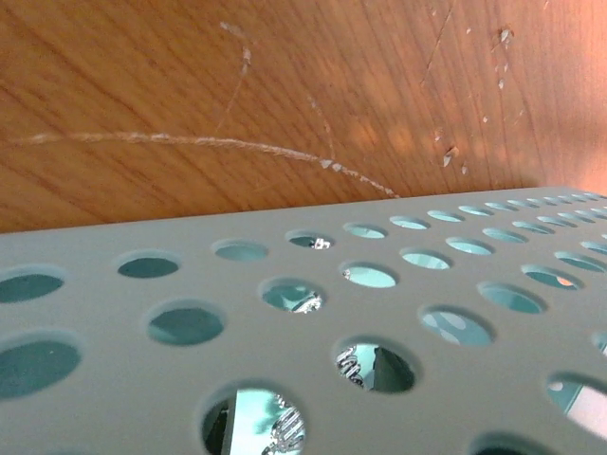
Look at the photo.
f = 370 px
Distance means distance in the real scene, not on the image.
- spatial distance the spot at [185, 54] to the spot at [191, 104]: 0.009 m
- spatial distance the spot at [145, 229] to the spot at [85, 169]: 0.015 m
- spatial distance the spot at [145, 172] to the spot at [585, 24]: 0.180 m
